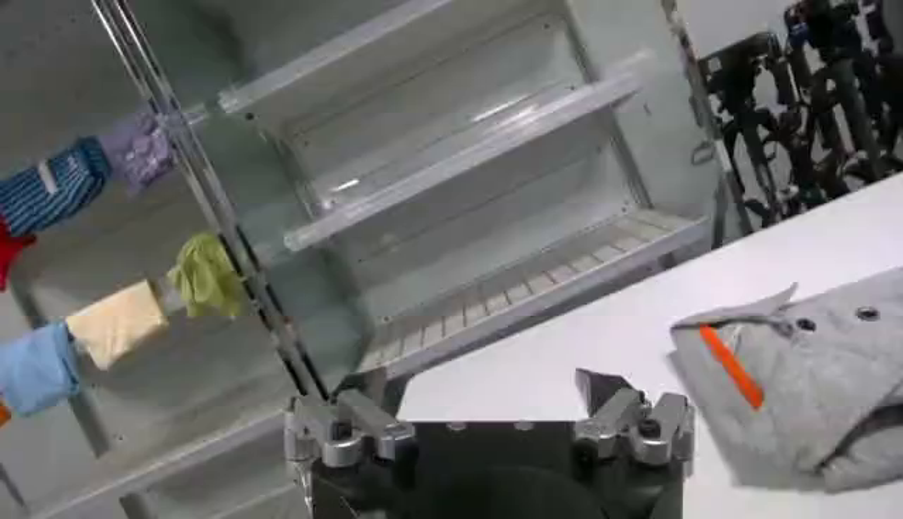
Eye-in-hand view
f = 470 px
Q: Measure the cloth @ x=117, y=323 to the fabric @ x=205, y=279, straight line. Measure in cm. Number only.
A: 26.1
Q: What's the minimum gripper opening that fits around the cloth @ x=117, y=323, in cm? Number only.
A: 13.8
